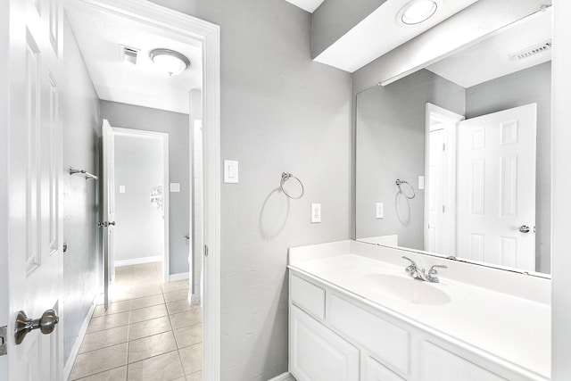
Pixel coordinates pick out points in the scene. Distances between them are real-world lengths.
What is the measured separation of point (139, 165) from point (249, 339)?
13.7 ft

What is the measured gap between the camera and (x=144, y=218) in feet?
15.4

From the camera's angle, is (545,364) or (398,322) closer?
(545,364)

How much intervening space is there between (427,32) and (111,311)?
3521 mm

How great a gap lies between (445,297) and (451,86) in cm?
105

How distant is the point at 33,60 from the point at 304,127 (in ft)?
4.21

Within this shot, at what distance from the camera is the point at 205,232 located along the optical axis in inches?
55.5

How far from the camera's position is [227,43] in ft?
4.75

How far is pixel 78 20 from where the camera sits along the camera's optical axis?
1732 millimetres

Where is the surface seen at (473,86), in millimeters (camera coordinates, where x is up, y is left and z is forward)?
(509, -923, 1284)

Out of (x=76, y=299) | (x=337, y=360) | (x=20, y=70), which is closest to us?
(x=20, y=70)

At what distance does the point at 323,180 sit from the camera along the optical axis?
1785mm

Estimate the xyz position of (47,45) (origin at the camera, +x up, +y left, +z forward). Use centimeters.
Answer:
(48, 79, 87)

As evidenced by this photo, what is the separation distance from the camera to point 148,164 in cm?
476

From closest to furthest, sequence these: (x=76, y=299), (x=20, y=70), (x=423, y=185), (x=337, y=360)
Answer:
(x=20, y=70), (x=337, y=360), (x=423, y=185), (x=76, y=299)

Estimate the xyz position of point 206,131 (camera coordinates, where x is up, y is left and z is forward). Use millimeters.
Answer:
(311, 417, 1380)

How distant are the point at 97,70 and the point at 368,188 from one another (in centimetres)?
272

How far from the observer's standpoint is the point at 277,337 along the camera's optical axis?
1.60 meters

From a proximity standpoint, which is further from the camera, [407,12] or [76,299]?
[76,299]

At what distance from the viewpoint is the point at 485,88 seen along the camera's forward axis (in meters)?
1.24

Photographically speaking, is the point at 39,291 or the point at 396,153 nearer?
the point at 39,291

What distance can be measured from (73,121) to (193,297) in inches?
79.6

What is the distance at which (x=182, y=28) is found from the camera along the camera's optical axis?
1326 mm
